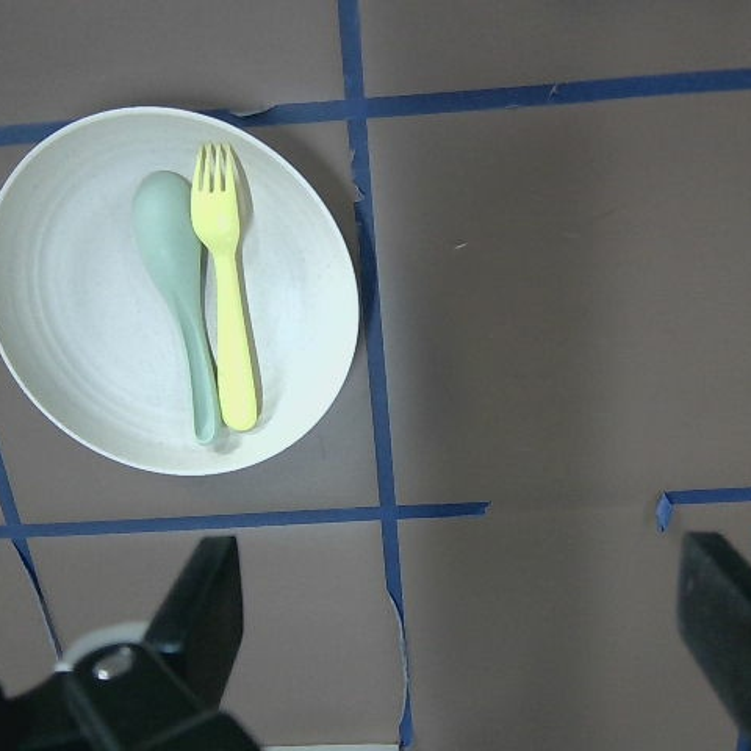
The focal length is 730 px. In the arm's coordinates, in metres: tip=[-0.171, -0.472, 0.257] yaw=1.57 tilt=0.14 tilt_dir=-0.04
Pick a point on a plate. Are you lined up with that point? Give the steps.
Plate: pixel (64, 313)
Spot straight below the gripper: (438, 284)
Gap right in the picture ≈ -0.207 m
Gap up in the picture ≈ -0.011 m
Picture right, in the arm's axes = (cos(yaw), sin(yaw)) = (cos(1.57), sin(1.57)) = (0.001, 1.000)
Picture up, in the arm's axes = (-sin(yaw), cos(yaw)) = (-1.000, 0.001)
Move = gap right × picture right + gap up × picture up = -0.207 × (0.001, 1.000) + (-0.011) × (-1.000, 0.001) = (0.011, -0.207) m
Goal = tip + move = (-0.171, -0.472) + (0.011, -0.207) = (-0.160, -0.679) m
Length of the move = √(0.011² + (-0.207)²) = 0.207 m
Lined up (within 0.02 m)? 0.207 ≥ 0.02, so no
